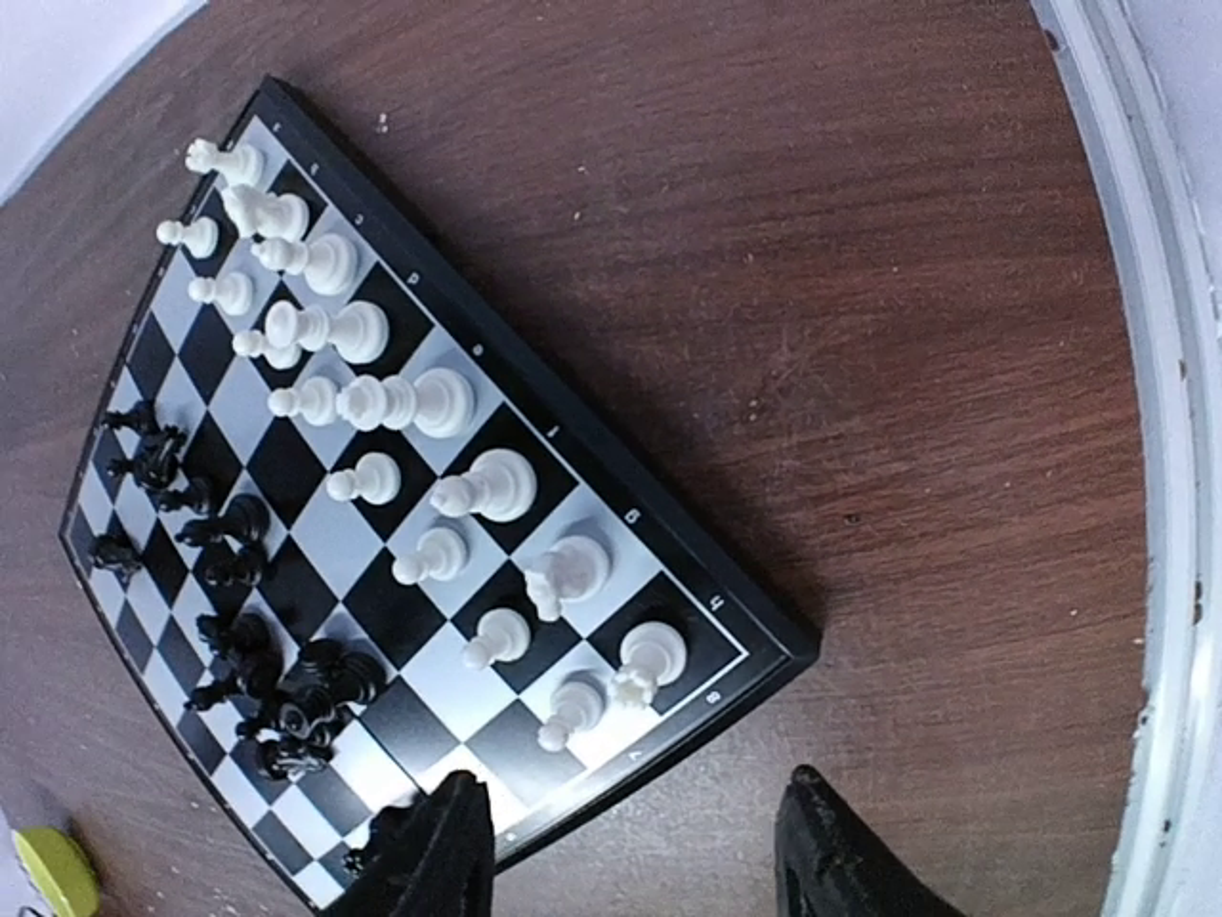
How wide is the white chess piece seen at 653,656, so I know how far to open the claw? 1.6 cm
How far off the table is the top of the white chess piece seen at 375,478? 4.0 cm
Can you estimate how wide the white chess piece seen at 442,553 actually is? 1.4 cm
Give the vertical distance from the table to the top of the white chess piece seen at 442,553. 4.1 cm
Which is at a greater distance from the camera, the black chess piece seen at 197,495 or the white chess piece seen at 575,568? the black chess piece
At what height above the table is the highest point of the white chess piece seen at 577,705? 4.1 cm
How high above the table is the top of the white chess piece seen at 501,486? 5.0 cm
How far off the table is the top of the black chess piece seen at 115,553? 2.9 cm
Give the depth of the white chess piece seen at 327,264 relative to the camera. 18.3 cm
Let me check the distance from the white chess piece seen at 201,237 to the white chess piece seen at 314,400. 9.2 cm
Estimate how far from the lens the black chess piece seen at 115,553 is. 23.8 cm
